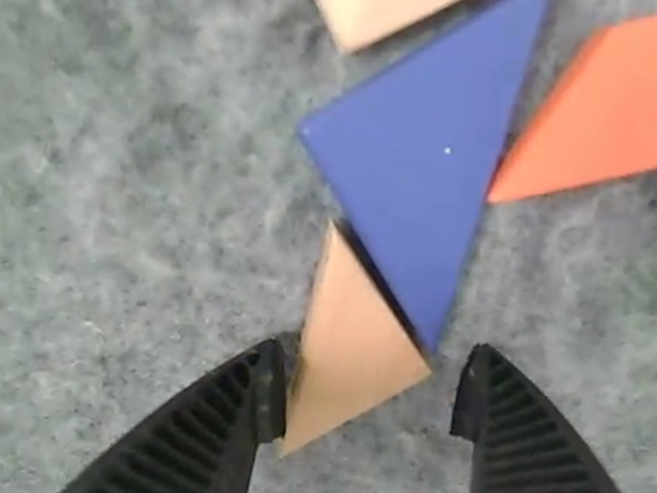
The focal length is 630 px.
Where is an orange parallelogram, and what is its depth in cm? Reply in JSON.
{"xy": [649, 101], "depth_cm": 10.7}
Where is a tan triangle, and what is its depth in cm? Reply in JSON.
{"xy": [347, 346], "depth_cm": 11.5}
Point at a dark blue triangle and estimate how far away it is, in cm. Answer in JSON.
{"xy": [440, 176], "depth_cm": 10.7}
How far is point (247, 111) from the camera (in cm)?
10.9
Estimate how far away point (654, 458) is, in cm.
14.0
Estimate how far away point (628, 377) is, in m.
0.13
